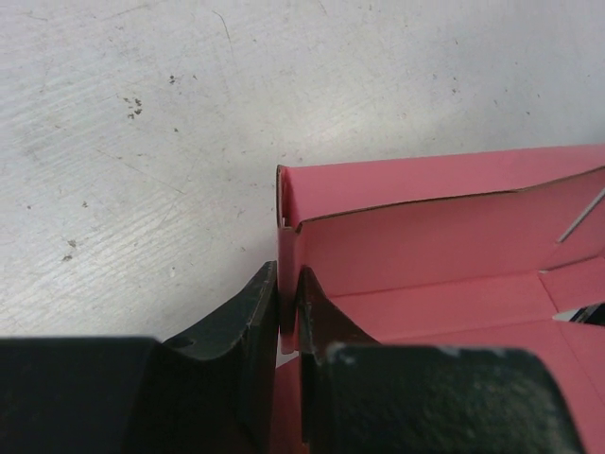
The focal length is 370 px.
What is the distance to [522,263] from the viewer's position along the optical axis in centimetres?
17.5

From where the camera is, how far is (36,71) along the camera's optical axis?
17.9 cm

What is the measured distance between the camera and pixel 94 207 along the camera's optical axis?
18.0cm

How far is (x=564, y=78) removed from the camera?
0.305 m

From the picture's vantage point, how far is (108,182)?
18.3cm

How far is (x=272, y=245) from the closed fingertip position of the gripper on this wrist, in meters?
0.059

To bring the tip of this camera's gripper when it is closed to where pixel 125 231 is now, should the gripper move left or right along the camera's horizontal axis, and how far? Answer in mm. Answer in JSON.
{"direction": "left", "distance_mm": 82}

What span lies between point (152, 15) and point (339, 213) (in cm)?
17.7

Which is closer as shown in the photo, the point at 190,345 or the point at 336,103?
the point at 190,345

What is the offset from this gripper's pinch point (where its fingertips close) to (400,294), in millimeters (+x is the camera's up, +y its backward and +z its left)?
(-12, -21, -51)

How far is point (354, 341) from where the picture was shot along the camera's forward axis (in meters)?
0.076

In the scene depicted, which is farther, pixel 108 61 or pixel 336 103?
pixel 336 103

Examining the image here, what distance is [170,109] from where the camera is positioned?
0.198 metres

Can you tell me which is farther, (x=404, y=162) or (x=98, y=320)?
(x=98, y=320)

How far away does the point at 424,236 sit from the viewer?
15.2 cm

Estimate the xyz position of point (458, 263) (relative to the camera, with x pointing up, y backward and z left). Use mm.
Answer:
(-14, -167, -71)

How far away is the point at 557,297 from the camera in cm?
17.1

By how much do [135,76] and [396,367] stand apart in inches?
8.25

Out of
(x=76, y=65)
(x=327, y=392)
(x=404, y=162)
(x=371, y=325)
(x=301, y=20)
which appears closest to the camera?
(x=327, y=392)

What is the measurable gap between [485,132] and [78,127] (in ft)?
0.852

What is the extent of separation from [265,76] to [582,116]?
271 mm

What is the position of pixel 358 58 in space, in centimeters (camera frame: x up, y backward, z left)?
(11.3, -24.1, -3.8)

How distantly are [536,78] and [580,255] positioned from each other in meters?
0.187

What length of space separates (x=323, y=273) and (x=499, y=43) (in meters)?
0.254

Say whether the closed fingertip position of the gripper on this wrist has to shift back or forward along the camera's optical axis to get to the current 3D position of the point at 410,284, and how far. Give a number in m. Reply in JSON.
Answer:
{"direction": "forward", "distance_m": 0.021}

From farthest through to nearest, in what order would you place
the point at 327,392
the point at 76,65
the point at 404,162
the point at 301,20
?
1. the point at 301,20
2. the point at 76,65
3. the point at 404,162
4. the point at 327,392

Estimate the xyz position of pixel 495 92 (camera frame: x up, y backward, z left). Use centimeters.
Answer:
(10.5, -27.7, -14.7)
